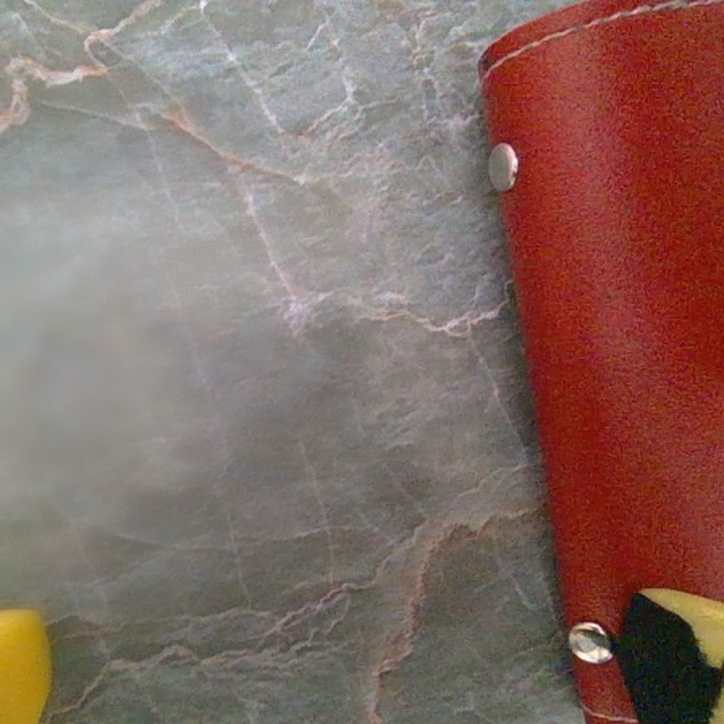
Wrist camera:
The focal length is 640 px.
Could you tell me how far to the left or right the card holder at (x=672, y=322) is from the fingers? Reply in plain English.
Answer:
The lateral shift required before the jaws line up with the card holder at (x=672, y=322) is 1.8 inches to the right.
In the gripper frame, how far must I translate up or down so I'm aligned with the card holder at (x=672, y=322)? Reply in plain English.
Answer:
For the arm to point straight at the card holder at (x=672, y=322), its up/down shift in the gripper's own frame is 1.7 inches up.
